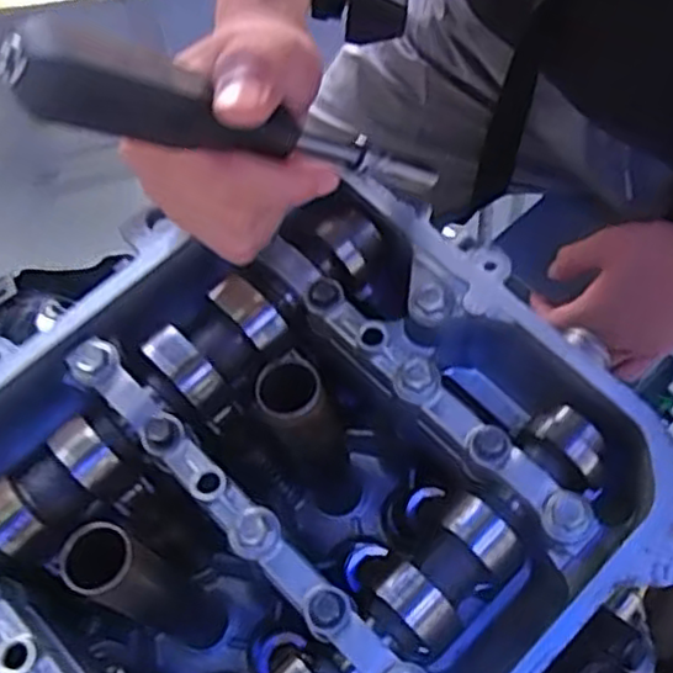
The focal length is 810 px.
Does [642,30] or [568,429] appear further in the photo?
[642,30]

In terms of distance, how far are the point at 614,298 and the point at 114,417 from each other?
1.010 feet

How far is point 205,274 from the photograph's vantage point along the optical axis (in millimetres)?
392

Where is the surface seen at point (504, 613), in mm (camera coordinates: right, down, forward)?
(69, 114, 326)

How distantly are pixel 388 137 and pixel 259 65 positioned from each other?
0.348 meters

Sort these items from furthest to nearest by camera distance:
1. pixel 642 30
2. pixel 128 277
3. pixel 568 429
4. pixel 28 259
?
pixel 28 259 → pixel 642 30 → pixel 128 277 → pixel 568 429

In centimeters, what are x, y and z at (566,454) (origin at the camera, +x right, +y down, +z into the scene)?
(9.3, 4.8, 31.9)

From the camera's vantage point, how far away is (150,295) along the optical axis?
371mm

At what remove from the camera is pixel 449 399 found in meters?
0.327

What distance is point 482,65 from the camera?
0.543 m

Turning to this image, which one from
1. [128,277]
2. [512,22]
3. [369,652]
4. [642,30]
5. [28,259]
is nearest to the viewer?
[369,652]

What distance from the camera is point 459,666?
32.1cm

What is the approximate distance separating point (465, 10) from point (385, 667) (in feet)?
1.379

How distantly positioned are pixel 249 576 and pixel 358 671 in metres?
0.116

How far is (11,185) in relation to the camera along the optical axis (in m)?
1.927

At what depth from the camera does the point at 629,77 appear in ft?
1.491

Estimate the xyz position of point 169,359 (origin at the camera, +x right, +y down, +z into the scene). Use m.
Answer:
(-0.069, 0.010, 0.352)

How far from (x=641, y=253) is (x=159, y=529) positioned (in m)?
0.316

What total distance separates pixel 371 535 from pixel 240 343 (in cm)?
11.9

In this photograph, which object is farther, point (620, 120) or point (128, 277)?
point (620, 120)

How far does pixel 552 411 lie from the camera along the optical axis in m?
0.332

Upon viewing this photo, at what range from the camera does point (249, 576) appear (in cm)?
39.2

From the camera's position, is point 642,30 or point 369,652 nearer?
point 369,652
